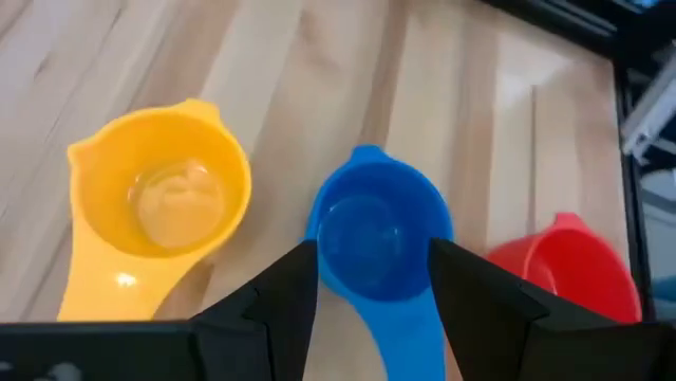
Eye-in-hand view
The distance between the lens and the red cup @ (559, 269) is 23.2 centimeters.
Of the spot at (439, 270) and the yellow cup @ (158, 206), the one sitting further away is the yellow cup @ (158, 206).
Of the blue cup @ (382, 233) and the spot at (628, 238), the lower depth value goes to the blue cup @ (382, 233).
Of the spot at (371, 249) and the spot at (485, 46), the shallower in depth is the spot at (371, 249).
Straight-line distance, the yellow cup @ (158, 206) to the red cup @ (559, 269): 25.9 centimeters.
